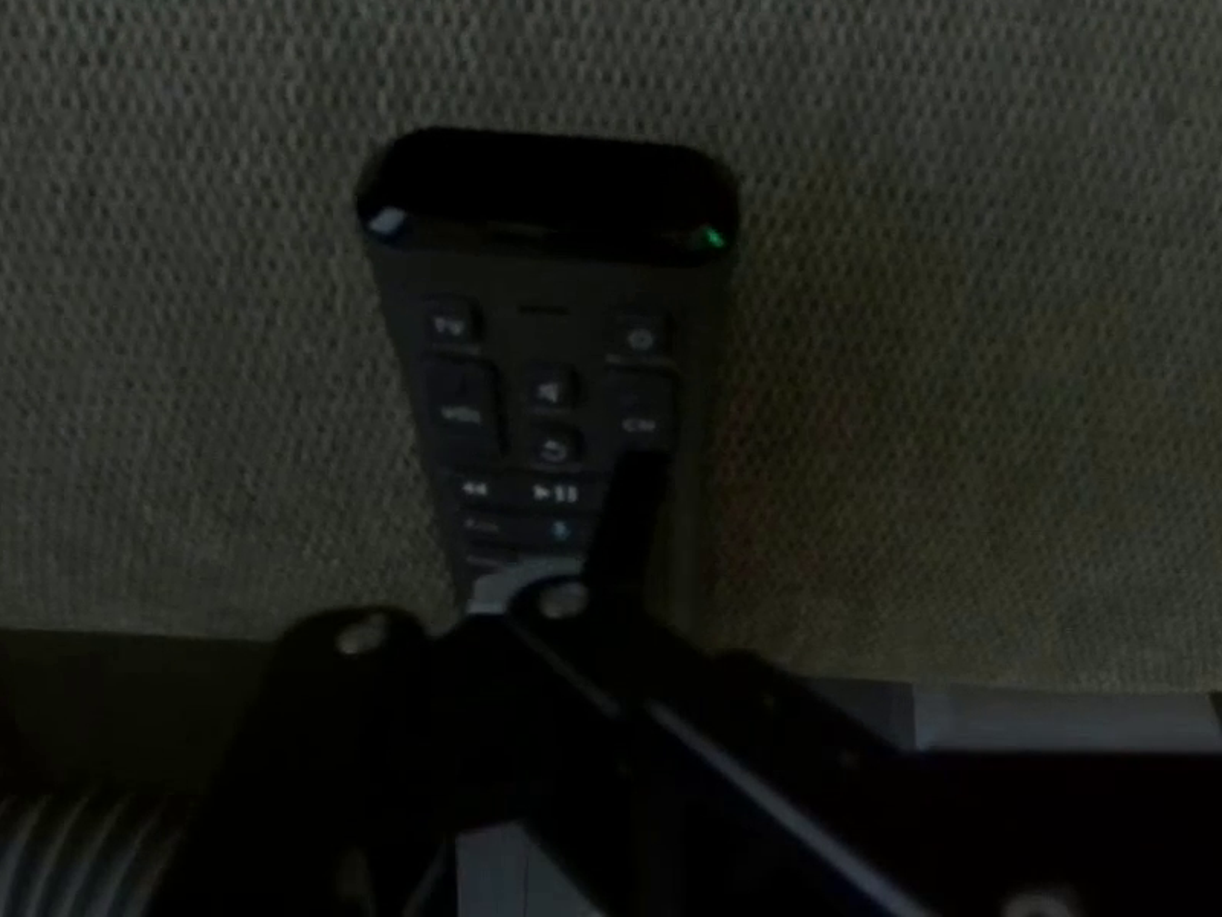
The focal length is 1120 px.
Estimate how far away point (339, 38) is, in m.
0.19
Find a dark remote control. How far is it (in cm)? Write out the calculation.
Position in the image: (547, 239)
Endpoints: (401, 361), (712, 391)
Size in the image = √((712 − 401)² + (391 − 361)²) = 312 px
Physical size ≈ 4.6 cm
Distance = focal length × physical size / size in the image = 1120 × 4.6 / 312 = 16.5 cm
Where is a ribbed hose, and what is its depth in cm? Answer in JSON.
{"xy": [58, 853], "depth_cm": 46.5}
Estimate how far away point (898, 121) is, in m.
0.20
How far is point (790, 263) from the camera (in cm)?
20.3
